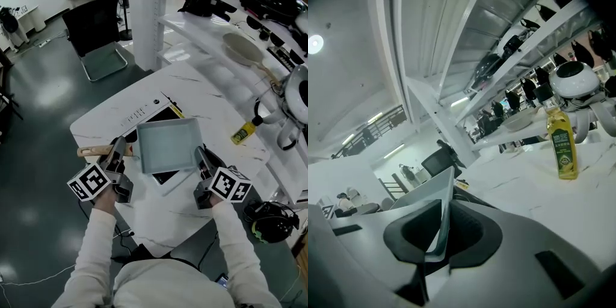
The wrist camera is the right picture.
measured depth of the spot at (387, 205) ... 147 centimetres
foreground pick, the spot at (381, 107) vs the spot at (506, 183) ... the spot at (506, 183)
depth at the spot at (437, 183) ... 22 centimetres
